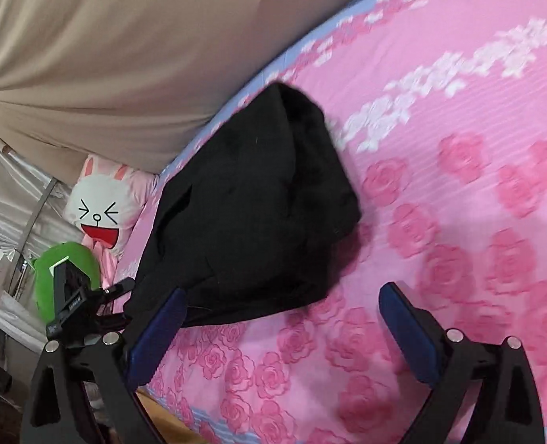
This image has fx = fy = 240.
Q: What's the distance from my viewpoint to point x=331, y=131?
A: ~22.8 centimetres.
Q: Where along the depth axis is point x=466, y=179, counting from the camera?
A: ~11.0 centimetres.
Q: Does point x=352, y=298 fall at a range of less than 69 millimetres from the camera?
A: No.
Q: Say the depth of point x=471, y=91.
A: ~12.1 centimetres.
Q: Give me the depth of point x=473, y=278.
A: ~8.9 centimetres.
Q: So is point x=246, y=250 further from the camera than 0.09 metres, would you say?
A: Yes.
